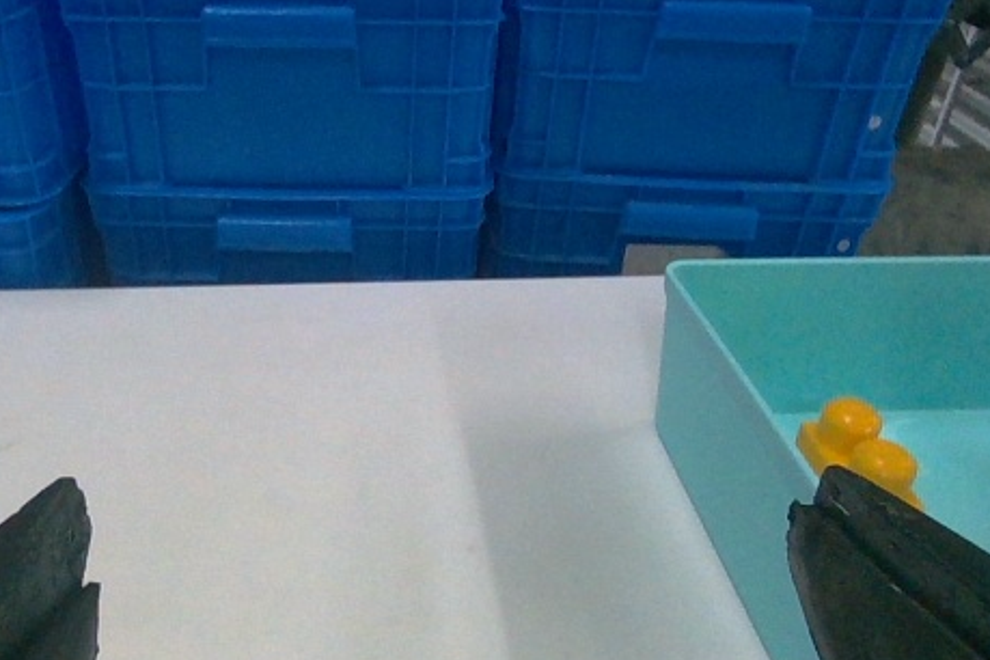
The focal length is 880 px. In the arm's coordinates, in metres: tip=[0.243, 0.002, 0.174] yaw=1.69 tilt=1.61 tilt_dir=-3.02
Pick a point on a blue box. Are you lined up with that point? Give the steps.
Blue box: pixel (723, 404)
Spot straight below the gripper: below the image
Error right in the image ~ 0.146 m
Error up in the image ~ 0.239 m
Image right, in the arm's axes = (cos(yaw), sin(yaw)) = (cos(1.69), sin(1.69)) = (-0.119, 0.993)
Image up, in the arm's axes = (-sin(yaw), cos(yaw)) = (-0.993, -0.119)
Move = error right * image right + error up * image up = 0.146 * (-0.119, 0.993) + 0.239 * (-0.993, -0.119) = (-0.255, 0.117) m
New position = tip + move = (0.243, 0.002) + (-0.255, 0.117) = (-0.012, 0.119) m
Distance to move = sqrt((-0.255)**2 + 0.117**2) = 0.281 m
Lined up (within 0.02 m)? 0.281 >= 0.02, so no
